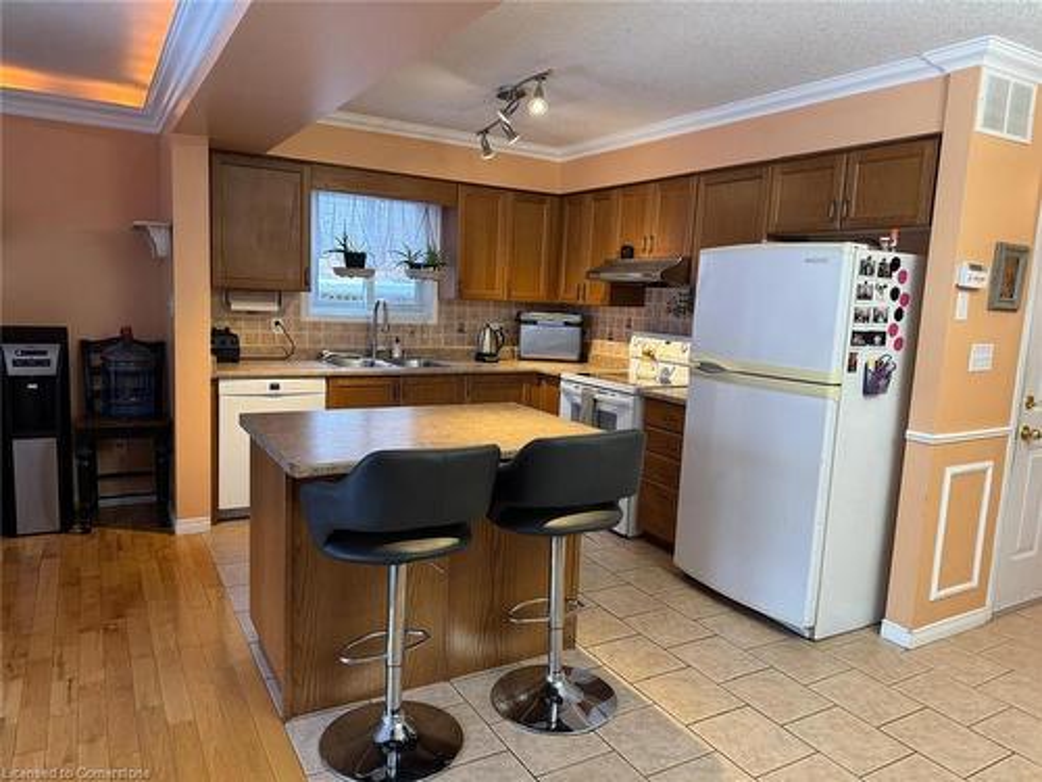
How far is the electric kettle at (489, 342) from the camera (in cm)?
536.3
